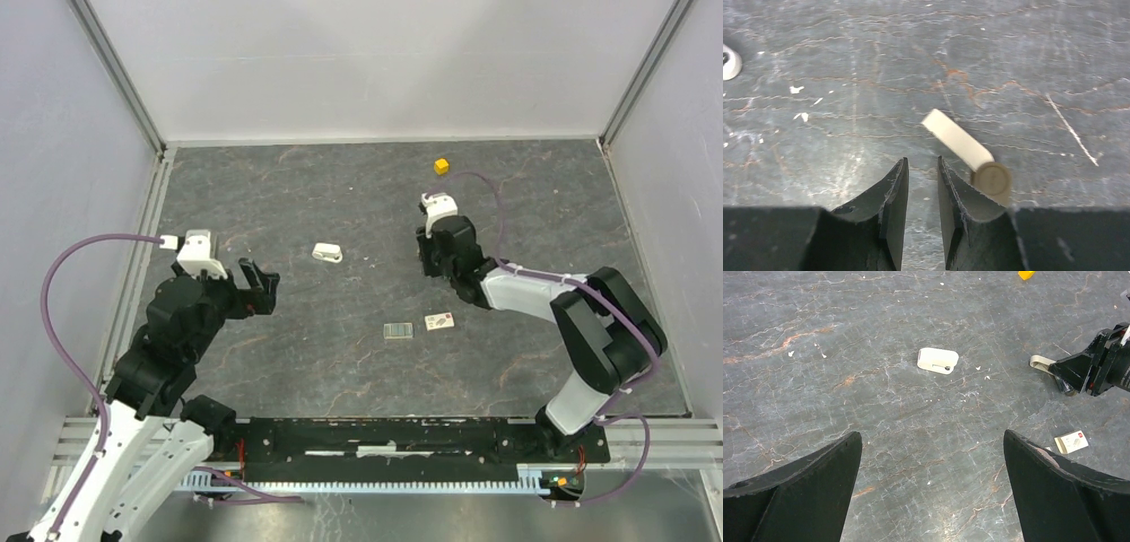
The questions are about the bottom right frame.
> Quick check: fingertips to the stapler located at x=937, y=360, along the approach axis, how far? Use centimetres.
23.8
